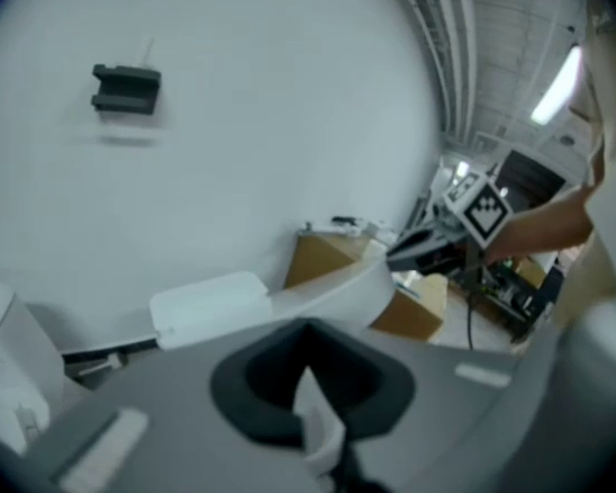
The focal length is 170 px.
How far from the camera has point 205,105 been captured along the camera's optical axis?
358 mm

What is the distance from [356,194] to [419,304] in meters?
0.888

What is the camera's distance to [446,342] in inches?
50.82

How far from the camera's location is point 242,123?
464mm

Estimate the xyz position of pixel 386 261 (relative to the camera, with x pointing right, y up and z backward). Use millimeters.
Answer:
(121, -24, -251)

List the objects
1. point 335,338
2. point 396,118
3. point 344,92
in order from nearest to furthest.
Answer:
point 335,338
point 344,92
point 396,118

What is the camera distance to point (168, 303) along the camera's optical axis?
41.5 centimetres

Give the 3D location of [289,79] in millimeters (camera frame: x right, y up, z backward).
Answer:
(-66, 623, -466)

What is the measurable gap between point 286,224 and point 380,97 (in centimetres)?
104.6

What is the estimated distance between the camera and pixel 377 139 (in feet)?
3.406

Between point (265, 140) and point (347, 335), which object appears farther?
point (265, 140)

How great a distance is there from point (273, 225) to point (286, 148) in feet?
1.184

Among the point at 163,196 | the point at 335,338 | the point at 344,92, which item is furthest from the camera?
the point at 344,92

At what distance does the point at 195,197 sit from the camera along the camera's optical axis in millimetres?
491

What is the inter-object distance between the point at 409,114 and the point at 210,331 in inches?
81.77

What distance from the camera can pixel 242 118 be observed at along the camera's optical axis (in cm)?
45.5

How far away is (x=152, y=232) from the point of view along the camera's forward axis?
1.433 ft

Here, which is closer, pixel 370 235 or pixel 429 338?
pixel 429 338

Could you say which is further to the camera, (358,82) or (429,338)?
(358,82)

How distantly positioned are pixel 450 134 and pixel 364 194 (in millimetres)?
2833

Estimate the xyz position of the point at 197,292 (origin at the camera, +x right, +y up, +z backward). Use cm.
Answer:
(-36.8, -15.6, -49.9)

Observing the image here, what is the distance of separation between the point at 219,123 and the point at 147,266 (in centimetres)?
55.1

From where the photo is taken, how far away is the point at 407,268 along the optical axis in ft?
0.757
